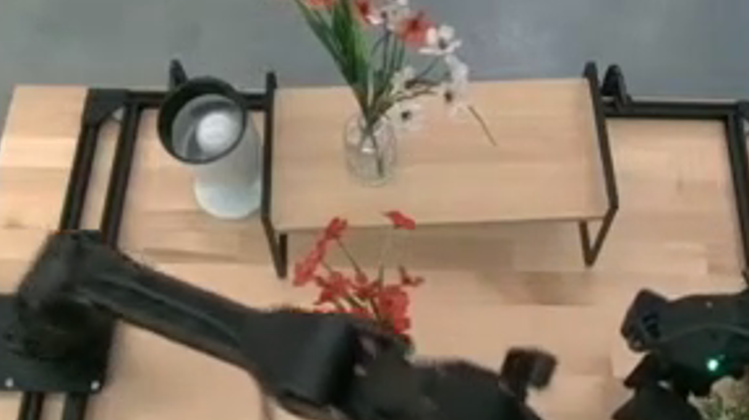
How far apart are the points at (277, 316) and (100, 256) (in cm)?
14.8
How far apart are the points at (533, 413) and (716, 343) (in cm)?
18.9
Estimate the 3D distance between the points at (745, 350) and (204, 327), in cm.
45.4
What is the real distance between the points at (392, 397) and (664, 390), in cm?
32.1
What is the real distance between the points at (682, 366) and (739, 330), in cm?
11.5
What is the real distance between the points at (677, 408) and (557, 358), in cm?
17.3
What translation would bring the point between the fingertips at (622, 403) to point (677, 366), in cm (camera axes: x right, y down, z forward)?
3.2, -5.2, -8.6
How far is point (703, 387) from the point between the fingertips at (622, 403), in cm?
10.8
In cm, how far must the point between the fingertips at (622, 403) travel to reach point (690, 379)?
10.8
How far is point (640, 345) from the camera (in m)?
0.789
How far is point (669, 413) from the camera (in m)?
0.765
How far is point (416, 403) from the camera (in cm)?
55.5
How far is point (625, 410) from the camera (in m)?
0.848
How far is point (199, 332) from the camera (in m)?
0.617
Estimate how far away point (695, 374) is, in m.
0.798
